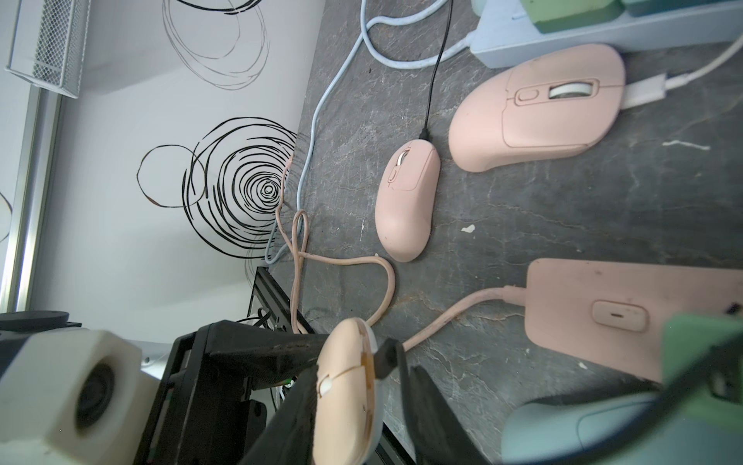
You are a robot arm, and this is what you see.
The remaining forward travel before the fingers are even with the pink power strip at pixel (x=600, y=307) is 3.1 cm.
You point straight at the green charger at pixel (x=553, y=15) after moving 10.1 cm right and 12.2 cm up.
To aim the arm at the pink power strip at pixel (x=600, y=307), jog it 10.8 cm right and 0.5 cm up.
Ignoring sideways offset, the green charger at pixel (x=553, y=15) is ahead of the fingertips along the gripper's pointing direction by 11.2 cm.
